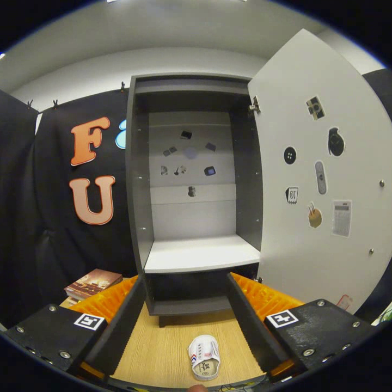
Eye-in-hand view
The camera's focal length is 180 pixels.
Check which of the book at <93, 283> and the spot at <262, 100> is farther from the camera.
The book at <93, 283>.
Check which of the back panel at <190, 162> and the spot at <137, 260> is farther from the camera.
The back panel at <190, 162>.
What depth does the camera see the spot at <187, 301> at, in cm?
49.5 cm.
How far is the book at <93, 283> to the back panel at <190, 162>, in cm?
70.9 cm.
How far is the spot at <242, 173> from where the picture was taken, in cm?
63.4 cm.
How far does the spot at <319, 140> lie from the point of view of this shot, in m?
0.239 m.
